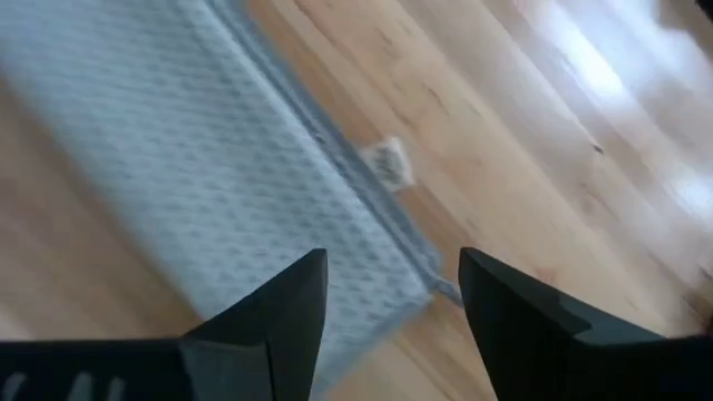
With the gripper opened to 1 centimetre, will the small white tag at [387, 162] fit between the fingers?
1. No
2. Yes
1. No

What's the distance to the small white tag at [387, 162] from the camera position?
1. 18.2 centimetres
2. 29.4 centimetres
1. 18.2 centimetres

